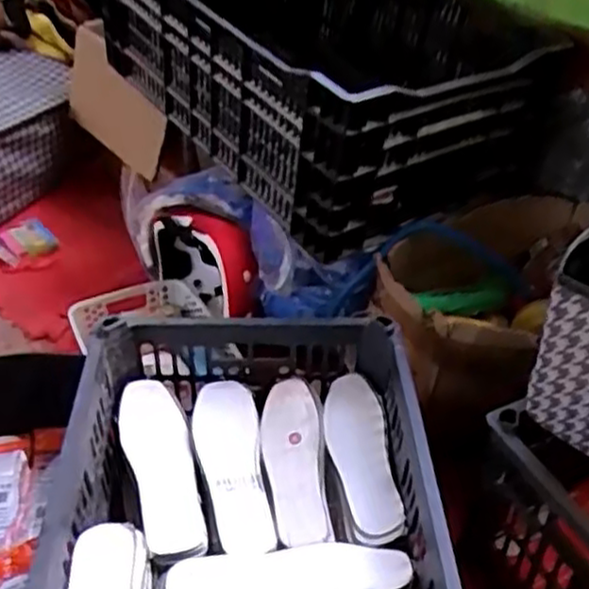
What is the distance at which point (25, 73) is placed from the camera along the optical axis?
1746 mm

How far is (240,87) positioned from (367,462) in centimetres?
47.9

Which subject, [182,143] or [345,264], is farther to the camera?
[182,143]

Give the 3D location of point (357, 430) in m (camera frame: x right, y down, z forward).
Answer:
(0.072, 0.156, 0.842)

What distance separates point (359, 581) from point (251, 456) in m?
0.200

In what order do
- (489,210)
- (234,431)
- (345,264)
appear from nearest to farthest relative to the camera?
(234,431) → (345,264) → (489,210)

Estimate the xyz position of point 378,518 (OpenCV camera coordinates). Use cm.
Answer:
(8.5, 22.9, 74.5)

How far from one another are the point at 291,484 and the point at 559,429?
288 millimetres

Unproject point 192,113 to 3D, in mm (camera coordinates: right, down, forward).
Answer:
(-145, -257, 1099)

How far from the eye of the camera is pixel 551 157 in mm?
1072

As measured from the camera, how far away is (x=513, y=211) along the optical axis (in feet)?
3.590

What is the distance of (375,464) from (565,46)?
597mm

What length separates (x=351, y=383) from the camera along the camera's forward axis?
0.905 meters

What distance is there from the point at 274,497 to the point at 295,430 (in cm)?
9.1

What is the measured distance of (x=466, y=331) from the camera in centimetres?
86.7

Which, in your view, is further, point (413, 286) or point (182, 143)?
point (182, 143)

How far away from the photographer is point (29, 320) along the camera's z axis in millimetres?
1315

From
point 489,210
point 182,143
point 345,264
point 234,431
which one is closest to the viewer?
point 234,431

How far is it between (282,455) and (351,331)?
164 millimetres

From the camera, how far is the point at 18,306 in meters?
1.356

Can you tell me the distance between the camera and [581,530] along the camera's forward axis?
2.240 feet

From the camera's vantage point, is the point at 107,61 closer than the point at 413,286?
No

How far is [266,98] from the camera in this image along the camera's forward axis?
3.120 ft
